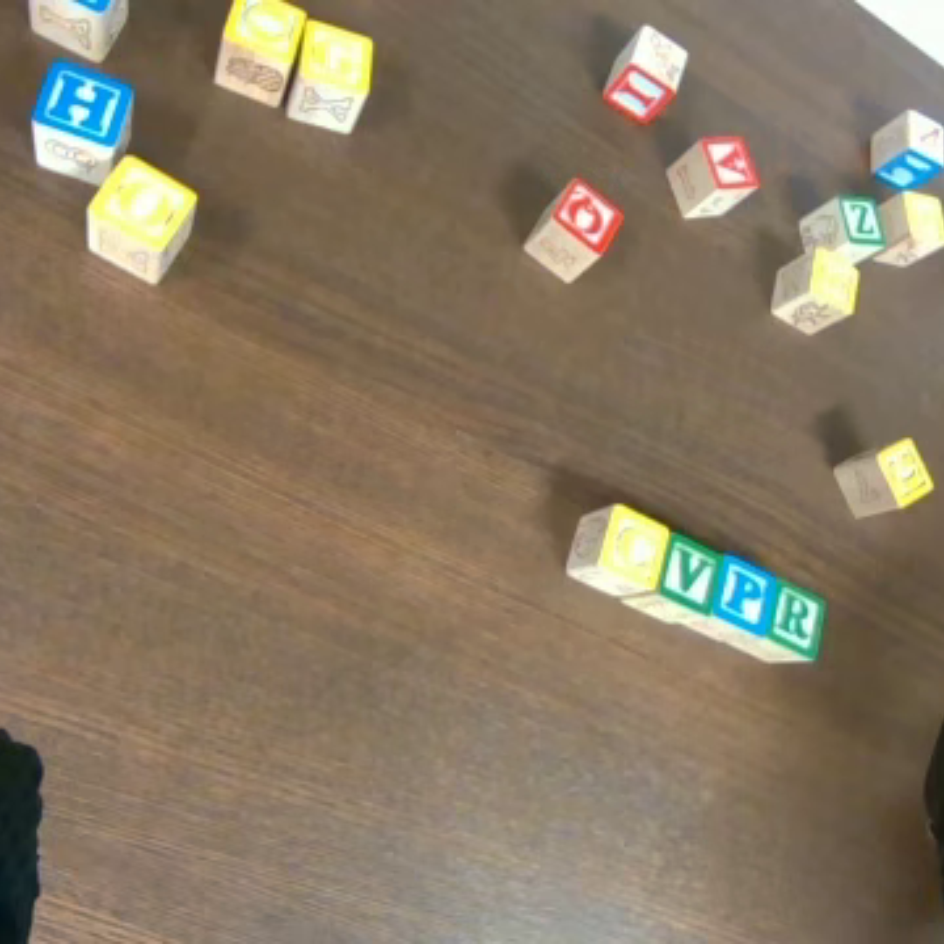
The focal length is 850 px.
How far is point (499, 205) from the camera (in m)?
0.42
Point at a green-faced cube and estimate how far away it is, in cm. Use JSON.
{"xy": [843, 224], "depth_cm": 48.0}
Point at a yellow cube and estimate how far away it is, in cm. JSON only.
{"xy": [145, 205], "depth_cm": 32.0}
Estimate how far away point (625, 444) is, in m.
0.42
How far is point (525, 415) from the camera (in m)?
0.40
